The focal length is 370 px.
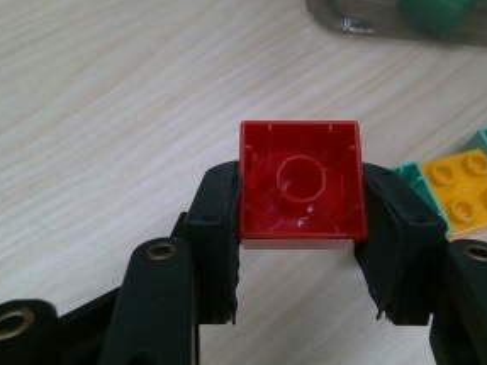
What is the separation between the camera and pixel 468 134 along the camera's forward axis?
0.175m

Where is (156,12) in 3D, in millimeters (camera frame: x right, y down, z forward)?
(-51, -101, 219)

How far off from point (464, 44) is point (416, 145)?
75mm

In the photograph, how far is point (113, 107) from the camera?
19.3 cm

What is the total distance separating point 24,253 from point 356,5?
21.4 cm

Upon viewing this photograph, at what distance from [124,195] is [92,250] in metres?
0.027

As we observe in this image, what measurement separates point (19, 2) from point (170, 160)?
150 millimetres

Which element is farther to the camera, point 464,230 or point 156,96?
point 156,96

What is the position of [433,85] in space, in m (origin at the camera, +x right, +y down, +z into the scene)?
(0.101, -0.051, 0.187)

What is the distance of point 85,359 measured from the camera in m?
0.064

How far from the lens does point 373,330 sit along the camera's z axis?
14.3cm

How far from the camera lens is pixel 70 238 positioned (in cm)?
16.6

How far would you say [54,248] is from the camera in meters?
0.164

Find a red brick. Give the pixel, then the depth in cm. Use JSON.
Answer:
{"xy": [300, 179], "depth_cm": 10.6}

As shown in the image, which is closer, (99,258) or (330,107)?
(99,258)

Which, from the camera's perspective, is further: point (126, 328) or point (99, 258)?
point (99, 258)

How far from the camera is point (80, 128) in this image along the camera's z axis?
0.619 ft

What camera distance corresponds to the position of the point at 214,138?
18.2 cm
